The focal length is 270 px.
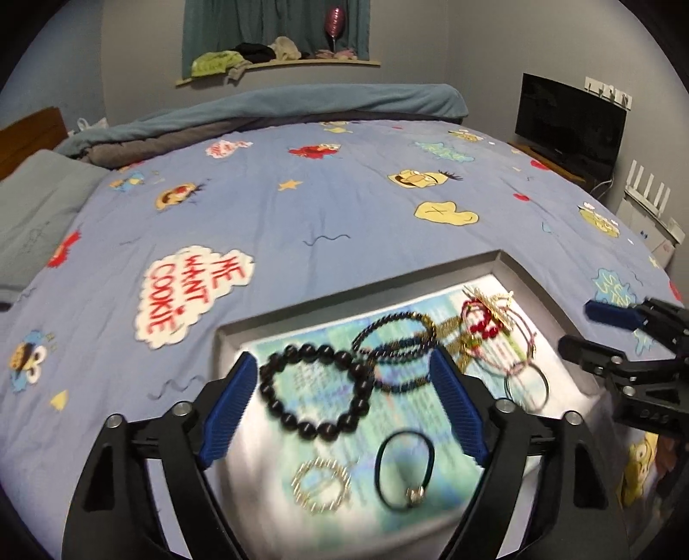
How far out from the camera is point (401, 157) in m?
0.55

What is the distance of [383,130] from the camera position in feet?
2.51

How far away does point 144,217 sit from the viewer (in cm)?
39.3

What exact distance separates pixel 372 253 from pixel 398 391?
0.17 m

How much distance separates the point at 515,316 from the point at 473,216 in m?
0.20

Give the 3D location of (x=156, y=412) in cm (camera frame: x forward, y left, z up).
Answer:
(16.3, 15.8, -10.8)

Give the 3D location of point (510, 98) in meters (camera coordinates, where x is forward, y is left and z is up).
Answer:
(1.183, -1.120, 1.246)

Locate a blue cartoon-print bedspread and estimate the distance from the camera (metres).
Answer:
[300, 207], 0.387 metres

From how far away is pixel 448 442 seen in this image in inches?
6.10

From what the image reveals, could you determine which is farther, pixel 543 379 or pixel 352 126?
pixel 352 126

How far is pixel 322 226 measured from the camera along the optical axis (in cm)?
34.6

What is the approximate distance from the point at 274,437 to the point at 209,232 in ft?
0.97

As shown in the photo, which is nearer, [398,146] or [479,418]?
[479,418]

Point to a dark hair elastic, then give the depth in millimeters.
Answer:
(405, 469), 144 millimeters

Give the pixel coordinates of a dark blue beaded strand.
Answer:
[395, 344]

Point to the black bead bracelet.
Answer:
(315, 390)

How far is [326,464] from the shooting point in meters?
0.15

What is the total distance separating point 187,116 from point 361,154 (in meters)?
0.72

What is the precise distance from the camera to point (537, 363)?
0.610 ft

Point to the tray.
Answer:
[359,296]

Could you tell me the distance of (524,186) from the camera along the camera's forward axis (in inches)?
18.66

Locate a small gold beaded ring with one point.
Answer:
(323, 484)

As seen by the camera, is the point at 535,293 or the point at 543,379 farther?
the point at 535,293
